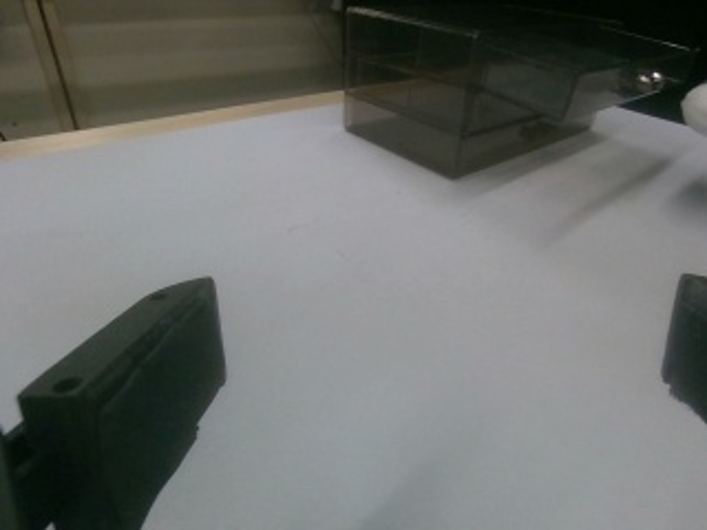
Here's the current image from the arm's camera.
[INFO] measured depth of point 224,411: 186 millimetres
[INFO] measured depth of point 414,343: 219 millimetres
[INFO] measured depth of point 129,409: 67 millimetres
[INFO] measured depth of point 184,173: 357 millimetres
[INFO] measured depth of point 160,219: 302 millimetres
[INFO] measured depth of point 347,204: 328 millimetres
